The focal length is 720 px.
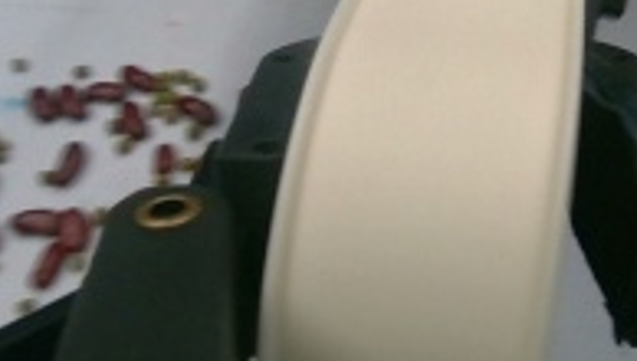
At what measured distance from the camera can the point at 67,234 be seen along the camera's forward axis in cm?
21.9

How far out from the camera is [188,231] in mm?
75

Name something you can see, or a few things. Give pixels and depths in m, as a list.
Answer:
- cream scraper [435, 244]: 0.073 m

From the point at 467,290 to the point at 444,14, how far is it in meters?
0.035

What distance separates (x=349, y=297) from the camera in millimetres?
74

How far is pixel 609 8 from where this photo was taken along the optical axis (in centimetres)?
13.6

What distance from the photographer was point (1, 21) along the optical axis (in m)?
0.277

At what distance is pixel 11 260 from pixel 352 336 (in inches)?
6.74

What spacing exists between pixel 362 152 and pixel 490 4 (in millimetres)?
27

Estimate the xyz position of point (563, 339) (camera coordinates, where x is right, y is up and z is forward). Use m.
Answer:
(0.064, -0.041, 0.181)

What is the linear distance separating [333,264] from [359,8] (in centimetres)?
3.3

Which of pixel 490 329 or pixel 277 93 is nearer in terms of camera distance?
pixel 490 329

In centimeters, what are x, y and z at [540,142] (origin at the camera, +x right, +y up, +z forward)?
(2.4, 0.4, 7.5)

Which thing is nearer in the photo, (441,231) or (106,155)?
(441,231)

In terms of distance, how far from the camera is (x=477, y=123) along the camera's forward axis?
0.077m

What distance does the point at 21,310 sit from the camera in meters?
0.208

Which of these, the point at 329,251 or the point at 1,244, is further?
the point at 1,244

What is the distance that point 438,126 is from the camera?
0.078 metres
